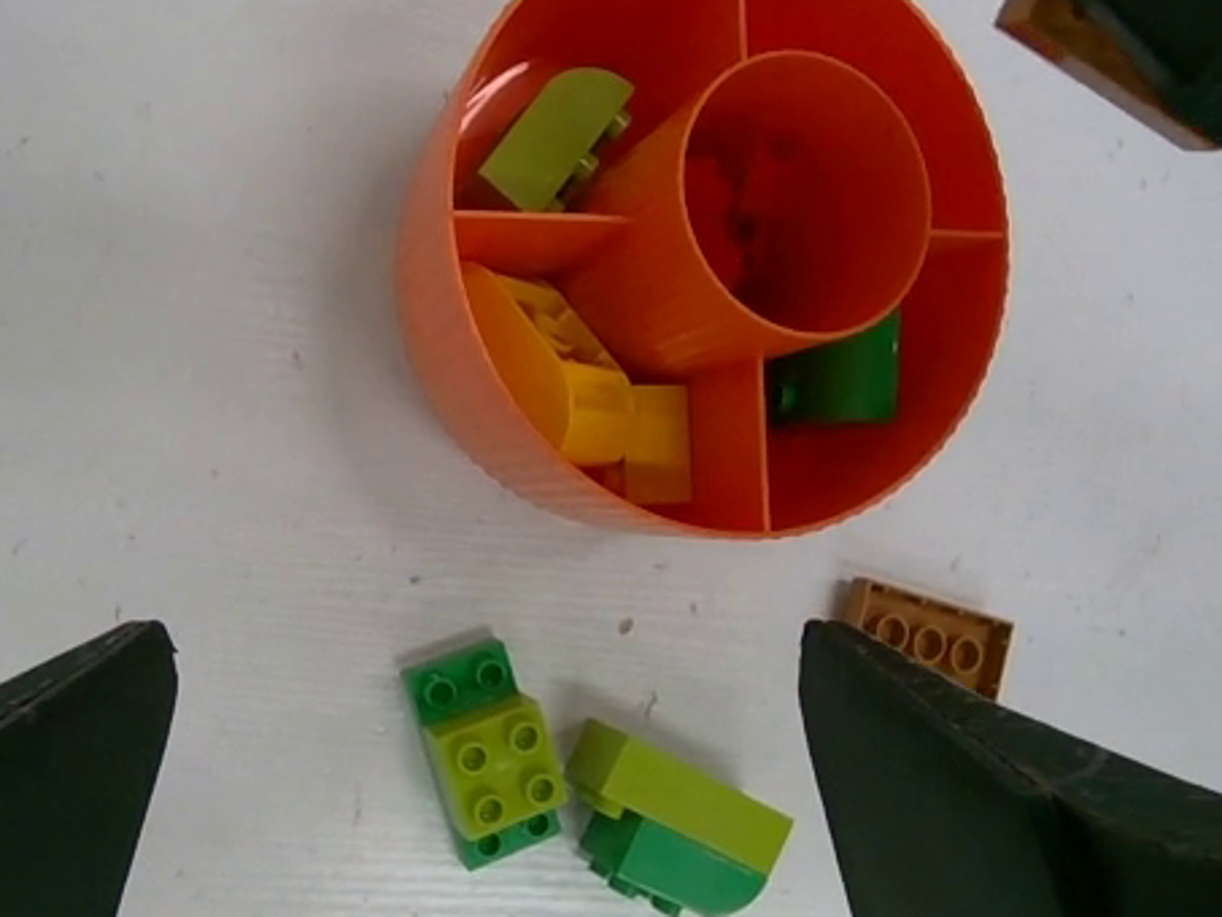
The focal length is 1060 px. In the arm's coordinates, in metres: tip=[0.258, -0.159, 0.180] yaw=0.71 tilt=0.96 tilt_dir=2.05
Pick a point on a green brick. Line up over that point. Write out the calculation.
Green brick: pixel (468, 678)
Where the gripper would land: (324, 607)
Error right in the image ≈ 0.041 m
Error up in the image ≈ -0.022 m
Image right, in the arm's axes = (cos(yaw), sin(yaw)) = (cos(0.71), sin(0.71)) = (0.758, 0.652)
Image up, in the arm's axes = (-sin(yaw), cos(yaw)) = (-0.652, 0.758)
Move = error right * image right + error up * image up = 0.041 * (0.758, 0.652) + (-0.022) * (-0.652, 0.758) = (0.045, 0.010) m
New position = tip + move = (0.258, -0.159) + (0.045, 0.010) = (0.303, -0.149) m
Length of the move = sqrt(0.045^2 + 0.010^2) = 0.046 m
Lined up before moving (within 0.02 m)? 0.046 >= 0.02, so no
